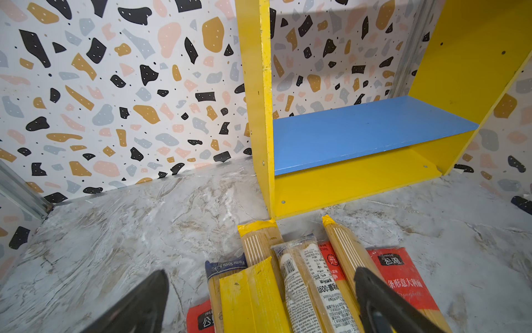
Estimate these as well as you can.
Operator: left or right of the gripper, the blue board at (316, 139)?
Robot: Right.
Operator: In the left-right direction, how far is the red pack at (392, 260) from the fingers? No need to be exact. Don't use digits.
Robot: Nine inches to the right.
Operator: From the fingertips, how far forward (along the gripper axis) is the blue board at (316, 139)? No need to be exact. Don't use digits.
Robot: Fourteen inches.
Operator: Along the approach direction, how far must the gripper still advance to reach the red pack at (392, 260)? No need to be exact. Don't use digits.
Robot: Seven inches.
